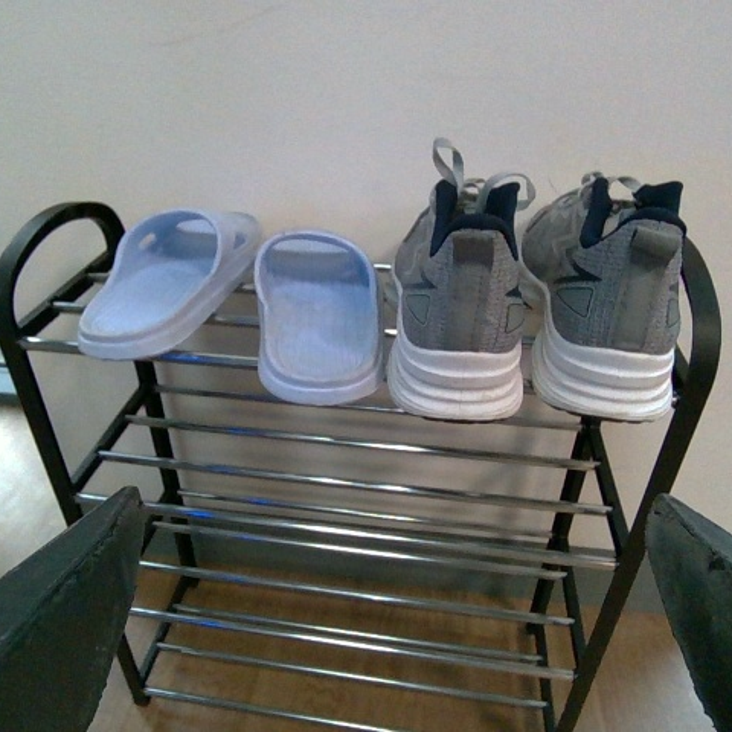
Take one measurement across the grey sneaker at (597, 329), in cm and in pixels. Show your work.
Actual size ≈ 13.7 cm
Endpoints: (593, 413), (607, 179)
Size in pixels = √((607 − 593)² + (413 − 179)²) = 234 px
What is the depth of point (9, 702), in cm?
6.6
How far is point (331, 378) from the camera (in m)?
0.368
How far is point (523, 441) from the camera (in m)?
0.683
